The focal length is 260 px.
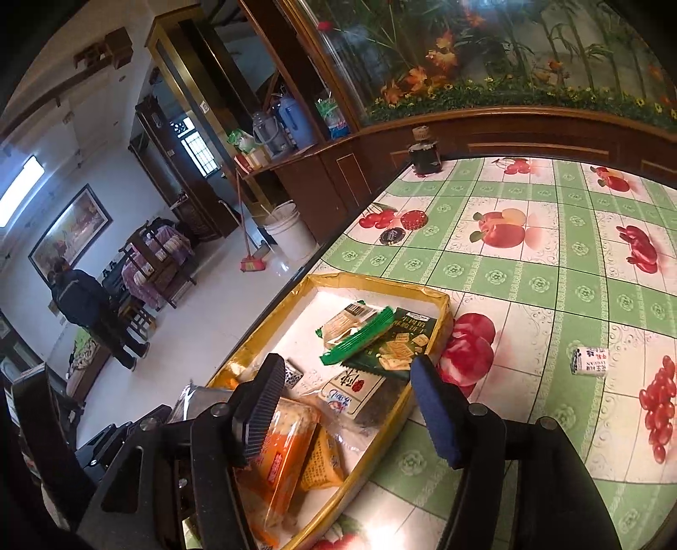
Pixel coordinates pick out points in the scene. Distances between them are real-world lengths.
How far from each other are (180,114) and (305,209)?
3.967 m

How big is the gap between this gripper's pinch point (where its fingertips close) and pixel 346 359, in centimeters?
6.2

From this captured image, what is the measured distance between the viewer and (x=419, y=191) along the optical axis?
1.380ft

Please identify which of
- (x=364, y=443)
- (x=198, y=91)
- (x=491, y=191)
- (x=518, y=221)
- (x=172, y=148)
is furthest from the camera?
(x=172, y=148)

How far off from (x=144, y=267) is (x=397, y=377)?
3.128 meters

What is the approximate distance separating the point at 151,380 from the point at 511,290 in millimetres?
2632

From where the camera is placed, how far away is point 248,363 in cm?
27.6

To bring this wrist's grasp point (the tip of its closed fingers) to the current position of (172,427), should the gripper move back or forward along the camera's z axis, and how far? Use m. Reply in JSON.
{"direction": "back", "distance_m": 0.064}

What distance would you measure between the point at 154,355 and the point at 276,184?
2.052 m

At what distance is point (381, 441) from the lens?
0.143 meters

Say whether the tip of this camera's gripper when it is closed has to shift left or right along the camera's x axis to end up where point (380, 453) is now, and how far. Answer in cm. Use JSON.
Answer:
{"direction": "right", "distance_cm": 2.3}

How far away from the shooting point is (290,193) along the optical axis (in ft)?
5.279

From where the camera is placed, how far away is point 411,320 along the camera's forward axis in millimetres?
218

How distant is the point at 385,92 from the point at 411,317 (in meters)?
1.259

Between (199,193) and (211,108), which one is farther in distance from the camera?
(199,193)

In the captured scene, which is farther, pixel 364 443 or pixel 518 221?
pixel 518 221

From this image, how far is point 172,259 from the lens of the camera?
2.606m

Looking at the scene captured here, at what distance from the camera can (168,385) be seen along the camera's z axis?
1.640m

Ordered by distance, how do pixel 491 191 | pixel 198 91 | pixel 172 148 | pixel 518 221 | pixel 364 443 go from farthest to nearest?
pixel 172 148, pixel 198 91, pixel 491 191, pixel 518 221, pixel 364 443

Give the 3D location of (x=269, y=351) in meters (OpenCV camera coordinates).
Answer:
(-0.089, 0.071, 0.293)

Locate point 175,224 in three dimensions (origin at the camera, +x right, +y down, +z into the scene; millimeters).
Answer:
(-2835, -1121, 3590)

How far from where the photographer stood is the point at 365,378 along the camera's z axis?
0.590ft

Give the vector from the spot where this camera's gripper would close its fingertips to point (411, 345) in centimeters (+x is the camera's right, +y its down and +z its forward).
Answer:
(4.9, 0.4, 6.0)

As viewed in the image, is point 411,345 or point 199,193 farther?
point 199,193

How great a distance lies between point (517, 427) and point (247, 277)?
2340 mm

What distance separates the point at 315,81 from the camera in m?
1.129

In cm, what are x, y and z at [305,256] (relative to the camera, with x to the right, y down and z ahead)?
(-30.4, -27.1, 197.7)
